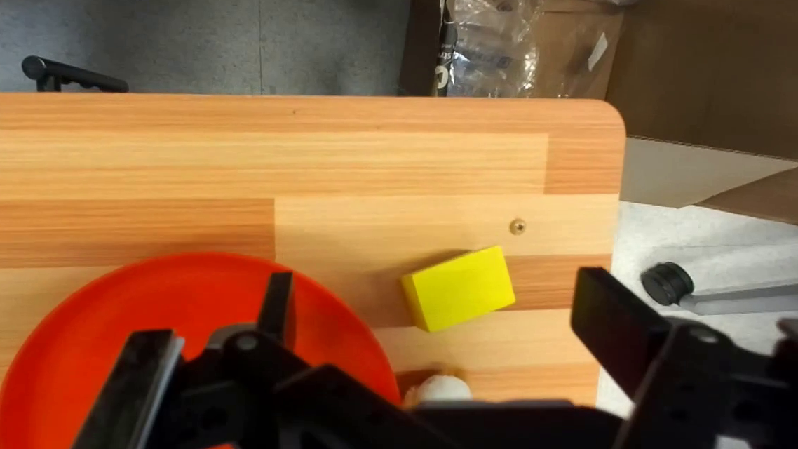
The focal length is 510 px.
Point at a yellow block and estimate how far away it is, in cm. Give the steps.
Location: (456, 289)
Edges: (409, 307), (508, 272)
Apparent size = sqrt((508 - 409)**2 + (307 - 272)**2) = 105 px
True size ~ 5.0 cm
Depth = focal length * true size / apparent size = 510 * 5.0 / 105 = 24.3 cm
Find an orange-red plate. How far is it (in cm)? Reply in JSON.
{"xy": [191, 292], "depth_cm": 24.0}
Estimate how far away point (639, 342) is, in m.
0.127
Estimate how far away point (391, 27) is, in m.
0.778
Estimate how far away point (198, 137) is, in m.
0.235
